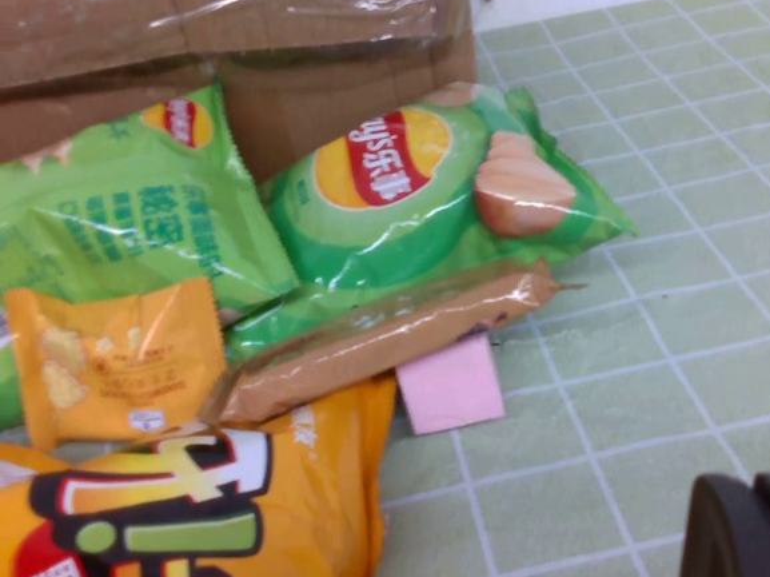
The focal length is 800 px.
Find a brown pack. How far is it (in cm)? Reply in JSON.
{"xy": [419, 319], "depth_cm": 28.2}
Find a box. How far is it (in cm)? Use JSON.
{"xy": [84, 62], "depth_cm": 37.8}
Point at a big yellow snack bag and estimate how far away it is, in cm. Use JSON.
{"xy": [254, 525], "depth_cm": 22.8}
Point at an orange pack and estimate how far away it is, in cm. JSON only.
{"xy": [114, 369], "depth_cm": 31.6}
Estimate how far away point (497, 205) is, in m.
0.318
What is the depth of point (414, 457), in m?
0.318
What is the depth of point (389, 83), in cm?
39.7
